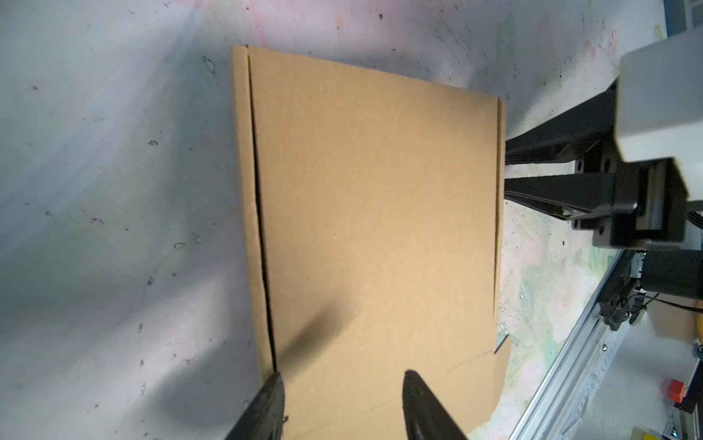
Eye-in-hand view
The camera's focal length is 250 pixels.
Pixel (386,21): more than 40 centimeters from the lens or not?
Nope.

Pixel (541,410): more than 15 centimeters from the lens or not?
Yep.

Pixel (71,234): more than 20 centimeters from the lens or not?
Nope.

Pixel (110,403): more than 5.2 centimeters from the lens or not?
Yep.

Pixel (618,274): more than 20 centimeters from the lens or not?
Yep.

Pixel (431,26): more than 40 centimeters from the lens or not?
Nope.

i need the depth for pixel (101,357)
11.6 centimeters.

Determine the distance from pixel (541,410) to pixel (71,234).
47.3 centimeters.

